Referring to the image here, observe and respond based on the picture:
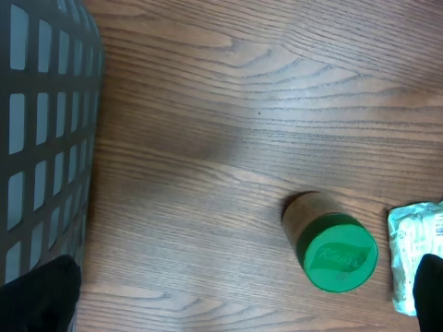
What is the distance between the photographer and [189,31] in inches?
11.07

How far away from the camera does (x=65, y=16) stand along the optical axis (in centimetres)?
17.5

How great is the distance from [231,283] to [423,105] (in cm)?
28.7

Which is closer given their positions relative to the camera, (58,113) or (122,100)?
(58,113)

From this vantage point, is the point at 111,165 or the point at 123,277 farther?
the point at 123,277

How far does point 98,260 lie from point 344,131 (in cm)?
29.8

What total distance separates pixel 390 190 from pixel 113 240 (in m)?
0.308

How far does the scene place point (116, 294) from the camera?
34.7 cm

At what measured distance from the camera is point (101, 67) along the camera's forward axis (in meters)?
0.281

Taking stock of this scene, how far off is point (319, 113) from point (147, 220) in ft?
0.696

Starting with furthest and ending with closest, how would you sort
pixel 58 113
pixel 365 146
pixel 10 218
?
pixel 365 146 → pixel 58 113 → pixel 10 218

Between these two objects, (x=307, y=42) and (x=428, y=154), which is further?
(x=428, y=154)

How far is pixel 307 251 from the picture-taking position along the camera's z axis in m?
0.243

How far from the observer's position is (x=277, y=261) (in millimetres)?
340

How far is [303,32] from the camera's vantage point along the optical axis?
28.2 centimetres

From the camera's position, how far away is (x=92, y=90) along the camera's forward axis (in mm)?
252

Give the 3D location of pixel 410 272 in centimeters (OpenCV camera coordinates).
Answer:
(21.1, 11.8, 31.8)

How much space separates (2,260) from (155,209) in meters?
0.186

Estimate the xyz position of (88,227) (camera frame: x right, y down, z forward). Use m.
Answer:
(-0.141, 0.065, 0.326)

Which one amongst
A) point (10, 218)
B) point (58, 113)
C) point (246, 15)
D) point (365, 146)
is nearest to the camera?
point (10, 218)

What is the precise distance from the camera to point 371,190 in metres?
0.321

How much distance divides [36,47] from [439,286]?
0.182m

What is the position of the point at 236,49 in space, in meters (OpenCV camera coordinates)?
(0.015, -0.111, 0.286)
